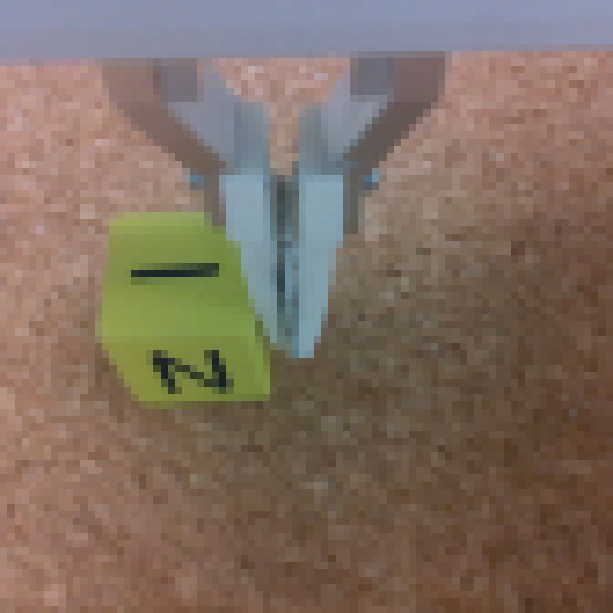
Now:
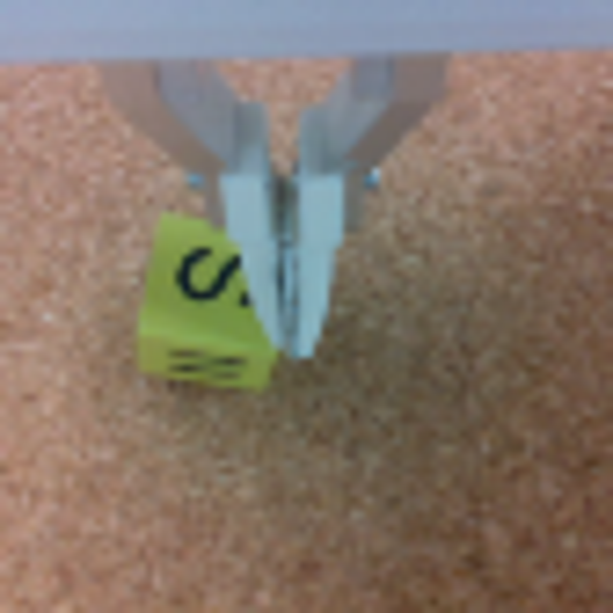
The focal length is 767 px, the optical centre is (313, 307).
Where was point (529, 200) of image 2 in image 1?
[34, 206]
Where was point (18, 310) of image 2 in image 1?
out of view
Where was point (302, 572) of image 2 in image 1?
out of view
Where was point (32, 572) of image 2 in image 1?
out of view
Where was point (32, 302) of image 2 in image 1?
out of view
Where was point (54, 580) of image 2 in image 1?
out of view
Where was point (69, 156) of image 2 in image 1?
out of view
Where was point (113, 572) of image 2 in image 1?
out of view
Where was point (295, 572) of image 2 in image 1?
out of view
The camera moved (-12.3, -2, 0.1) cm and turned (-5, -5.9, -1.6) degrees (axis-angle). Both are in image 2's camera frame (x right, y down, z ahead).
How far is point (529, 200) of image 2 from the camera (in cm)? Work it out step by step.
Match in image 1: (34, 206)
Lens distortion: small
Corrected for the turn = (34, 206) rotated by (5, 5.9, 1.6) degrees = (121, 135)
Disparity in x = 121 − 529 = -408 px
Pixels from centre = 121 − 313 = -192 px
Depth = (focal length × move right − pixels from centre × move ahead) ÷ disparity = (767 × (-12.3) − (-192) × 0.1) ÷ (-408) = (-9434.1 − (-19.2)) ÷ (-408) = -9414.9 ÷ (-408) = 23.1 cm
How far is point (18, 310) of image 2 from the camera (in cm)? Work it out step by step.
Match in image 1: out of view, so can't triangulate
Estimated depth ≈ 23.6 cm
